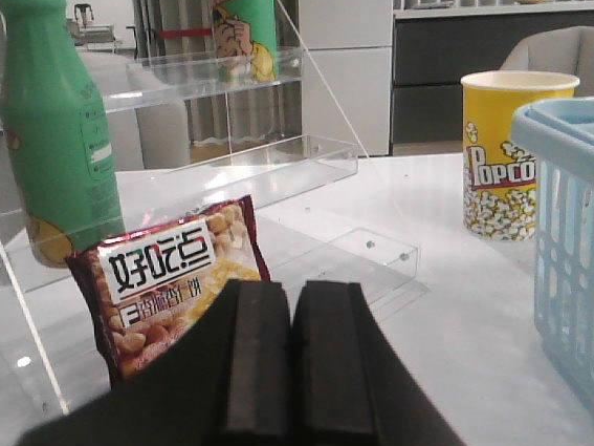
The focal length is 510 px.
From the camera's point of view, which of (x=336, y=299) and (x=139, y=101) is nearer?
(x=336, y=299)

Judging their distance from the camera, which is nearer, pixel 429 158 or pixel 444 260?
pixel 444 260

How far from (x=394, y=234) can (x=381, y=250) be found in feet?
0.166

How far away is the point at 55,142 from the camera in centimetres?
33.5

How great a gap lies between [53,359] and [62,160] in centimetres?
19.1

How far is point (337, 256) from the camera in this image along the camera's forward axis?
589 mm

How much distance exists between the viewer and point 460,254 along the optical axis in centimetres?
57.9

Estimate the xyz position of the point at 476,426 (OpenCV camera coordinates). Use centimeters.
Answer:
(12.0, 13.5, 35.3)

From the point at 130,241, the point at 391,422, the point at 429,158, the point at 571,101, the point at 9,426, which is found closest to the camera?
the point at 391,422

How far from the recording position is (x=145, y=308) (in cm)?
34.8

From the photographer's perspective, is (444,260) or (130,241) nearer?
(130,241)

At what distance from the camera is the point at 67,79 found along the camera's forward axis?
0.331m

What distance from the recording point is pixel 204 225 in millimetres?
380

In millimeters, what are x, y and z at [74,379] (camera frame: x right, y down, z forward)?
(-176, 123, 414)

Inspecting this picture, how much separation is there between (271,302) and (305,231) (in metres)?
0.549

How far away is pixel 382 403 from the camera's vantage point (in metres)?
0.077

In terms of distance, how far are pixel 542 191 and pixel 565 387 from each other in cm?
14.3

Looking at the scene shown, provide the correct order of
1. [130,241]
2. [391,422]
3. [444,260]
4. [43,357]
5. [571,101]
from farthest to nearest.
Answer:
[444,260] > [571,101] > [130,241] > [43,357] > [391,422]

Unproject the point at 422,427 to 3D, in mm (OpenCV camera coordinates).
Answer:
(17, 28, 72)

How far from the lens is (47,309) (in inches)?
20.26

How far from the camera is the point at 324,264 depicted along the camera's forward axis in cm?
57.2

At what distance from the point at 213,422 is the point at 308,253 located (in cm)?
53.1
